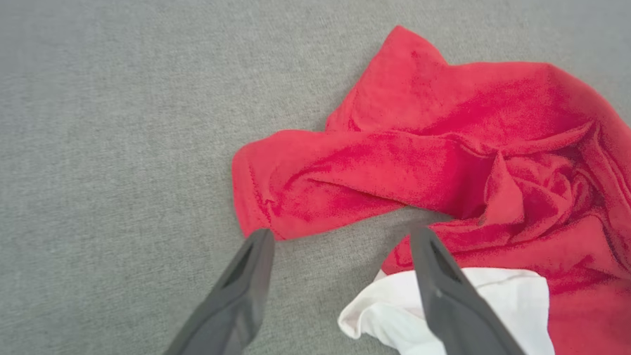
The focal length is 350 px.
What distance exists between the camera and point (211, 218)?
21.8cm

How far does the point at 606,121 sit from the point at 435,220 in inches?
5.12

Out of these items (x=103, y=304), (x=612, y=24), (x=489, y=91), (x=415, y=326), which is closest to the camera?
(x=415, y=326)

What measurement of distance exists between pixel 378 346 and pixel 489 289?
71mm

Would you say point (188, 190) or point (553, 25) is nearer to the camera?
point (188, 190)

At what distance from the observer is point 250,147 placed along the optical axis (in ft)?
0.71

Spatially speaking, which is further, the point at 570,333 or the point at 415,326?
the point at 570,333

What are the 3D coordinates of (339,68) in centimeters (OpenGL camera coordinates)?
(1.9, 8.8, -27.9)

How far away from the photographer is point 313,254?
213 mm

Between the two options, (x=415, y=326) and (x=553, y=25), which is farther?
(x=553, y=25)

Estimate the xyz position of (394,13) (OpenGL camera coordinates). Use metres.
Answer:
(0.075, 0.155, -0.320)

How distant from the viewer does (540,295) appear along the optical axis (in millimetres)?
176

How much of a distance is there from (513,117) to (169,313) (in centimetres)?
25.4

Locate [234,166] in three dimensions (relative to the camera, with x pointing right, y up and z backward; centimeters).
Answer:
(-4.9, 0.7, -21.5)

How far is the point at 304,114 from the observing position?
25.4 centimetres

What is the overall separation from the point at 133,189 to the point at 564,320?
11.36 inches

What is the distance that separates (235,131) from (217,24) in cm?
11.2

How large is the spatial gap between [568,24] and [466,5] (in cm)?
11.5

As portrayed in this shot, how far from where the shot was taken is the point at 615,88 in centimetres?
29.7

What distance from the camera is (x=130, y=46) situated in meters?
0.28

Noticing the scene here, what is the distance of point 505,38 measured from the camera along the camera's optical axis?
31.5 centimetres

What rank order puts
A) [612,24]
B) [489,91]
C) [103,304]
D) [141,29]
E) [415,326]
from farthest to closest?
[612,24]
[141,29]
[489,91]
[103,304]
[415,326]

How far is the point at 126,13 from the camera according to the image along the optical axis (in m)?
0.30
